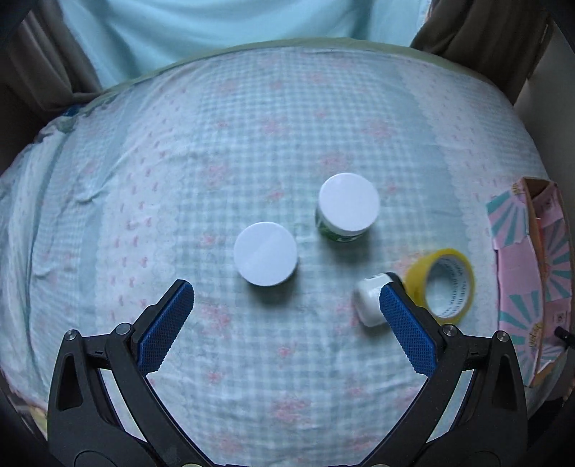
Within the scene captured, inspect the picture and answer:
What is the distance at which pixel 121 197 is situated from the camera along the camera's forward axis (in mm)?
303

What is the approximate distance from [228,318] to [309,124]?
0.297m

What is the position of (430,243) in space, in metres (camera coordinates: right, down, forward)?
(0.192, 0.032, 0.253)

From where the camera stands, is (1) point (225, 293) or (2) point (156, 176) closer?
(1) point (225, 293)

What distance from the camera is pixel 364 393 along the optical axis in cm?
19.6

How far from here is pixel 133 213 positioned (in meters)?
0.290

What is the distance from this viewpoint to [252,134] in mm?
322

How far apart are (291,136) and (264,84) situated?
147mm

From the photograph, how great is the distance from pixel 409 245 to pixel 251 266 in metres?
0.199

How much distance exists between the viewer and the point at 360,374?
0.207m

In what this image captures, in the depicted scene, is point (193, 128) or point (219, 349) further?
point (193, 128)

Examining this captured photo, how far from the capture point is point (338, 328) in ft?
0.754

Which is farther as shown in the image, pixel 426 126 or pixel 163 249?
pixel 426 126

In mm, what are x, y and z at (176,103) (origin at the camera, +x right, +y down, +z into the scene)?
(-228, -238, 367)

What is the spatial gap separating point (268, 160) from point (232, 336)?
23.7 cm

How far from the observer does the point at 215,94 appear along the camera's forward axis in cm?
36.4

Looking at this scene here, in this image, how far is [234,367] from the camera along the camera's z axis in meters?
0.217

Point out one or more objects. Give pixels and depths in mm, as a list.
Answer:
- checked bedspread (252,144): 315 mm
- yellow tape roll (442,284): 236 mm
- small white tipped jar (370,300): 197 mm
